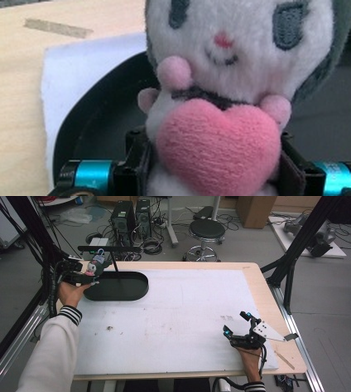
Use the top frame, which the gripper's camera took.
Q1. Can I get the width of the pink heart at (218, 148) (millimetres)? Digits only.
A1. 31

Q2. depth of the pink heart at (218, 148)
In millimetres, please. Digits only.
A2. 77

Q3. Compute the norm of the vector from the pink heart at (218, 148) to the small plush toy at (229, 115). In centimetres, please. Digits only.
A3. 1.1

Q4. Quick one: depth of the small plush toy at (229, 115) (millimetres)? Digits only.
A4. 82

